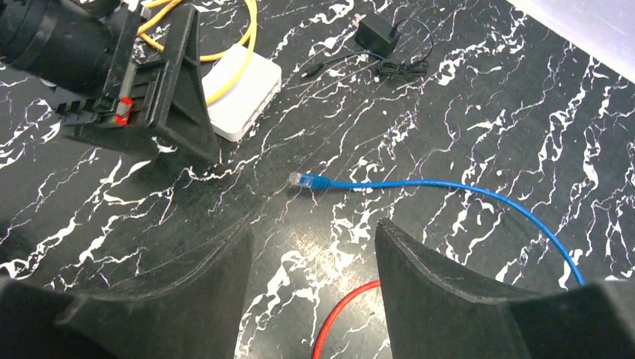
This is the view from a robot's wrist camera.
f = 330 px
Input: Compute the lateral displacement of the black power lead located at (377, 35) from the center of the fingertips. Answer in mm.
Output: Best guess: 85 mm right.
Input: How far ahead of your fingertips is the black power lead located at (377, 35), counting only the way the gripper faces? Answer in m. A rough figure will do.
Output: About 0.31 m.
